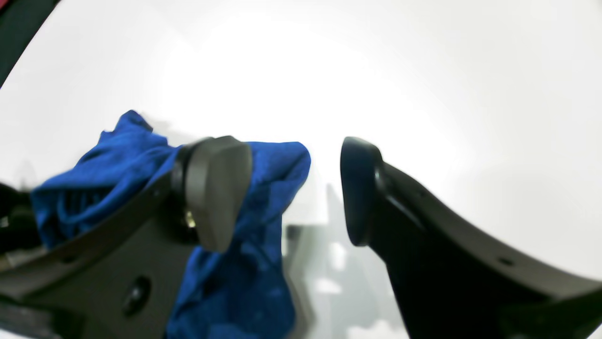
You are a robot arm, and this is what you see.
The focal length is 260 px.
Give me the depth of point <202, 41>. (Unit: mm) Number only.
277

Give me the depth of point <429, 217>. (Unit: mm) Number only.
65

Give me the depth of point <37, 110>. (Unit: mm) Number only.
313

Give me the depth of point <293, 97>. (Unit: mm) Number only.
244

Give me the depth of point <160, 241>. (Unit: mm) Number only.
74

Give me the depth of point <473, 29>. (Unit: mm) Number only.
221

